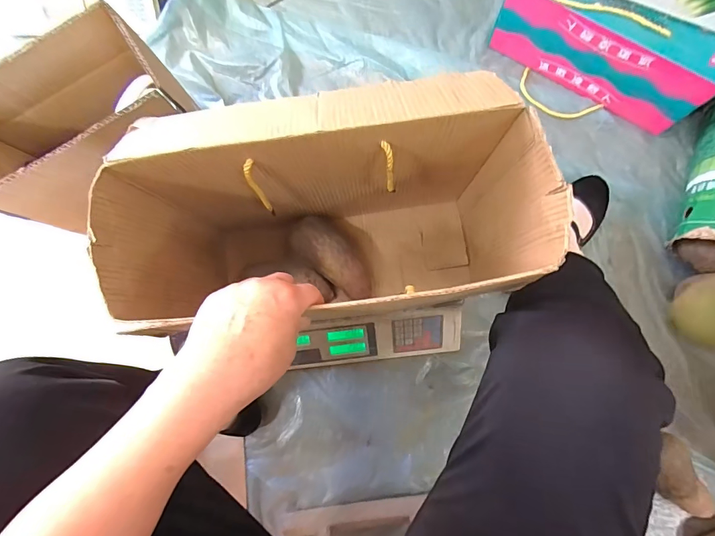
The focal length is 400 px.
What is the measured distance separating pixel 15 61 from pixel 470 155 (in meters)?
0.573

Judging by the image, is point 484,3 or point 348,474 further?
point 484,3

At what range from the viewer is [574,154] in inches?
27.37

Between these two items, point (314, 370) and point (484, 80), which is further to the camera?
point (314, 370)

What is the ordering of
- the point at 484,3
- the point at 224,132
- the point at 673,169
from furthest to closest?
the point at 484,3, the point at 673,169, the point at 224,132

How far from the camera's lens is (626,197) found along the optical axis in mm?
683

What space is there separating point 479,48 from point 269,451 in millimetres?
798

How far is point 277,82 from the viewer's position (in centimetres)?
73.8

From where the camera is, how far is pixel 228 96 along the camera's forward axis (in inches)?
29.84

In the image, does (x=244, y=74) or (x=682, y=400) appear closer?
(x=682, y=400)

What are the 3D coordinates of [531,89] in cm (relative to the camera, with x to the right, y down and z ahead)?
(31.2, -31.9, 71.1)

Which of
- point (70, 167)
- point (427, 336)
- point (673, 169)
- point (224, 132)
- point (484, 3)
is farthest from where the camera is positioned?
point (484, 3)

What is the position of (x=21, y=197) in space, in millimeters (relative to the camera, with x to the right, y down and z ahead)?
(-418, -87, 494)

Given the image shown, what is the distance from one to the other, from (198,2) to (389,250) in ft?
1.974

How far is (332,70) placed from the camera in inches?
29.12

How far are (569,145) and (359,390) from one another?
55.8cm

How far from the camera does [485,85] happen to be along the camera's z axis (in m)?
0.348

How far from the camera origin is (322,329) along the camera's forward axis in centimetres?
58.3

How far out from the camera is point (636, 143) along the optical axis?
692 mm

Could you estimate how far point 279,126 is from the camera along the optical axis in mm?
334

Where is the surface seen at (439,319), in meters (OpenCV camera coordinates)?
(0.124, 0.077, 0.599)

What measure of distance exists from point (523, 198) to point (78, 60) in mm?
626

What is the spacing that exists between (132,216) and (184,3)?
57.9cm
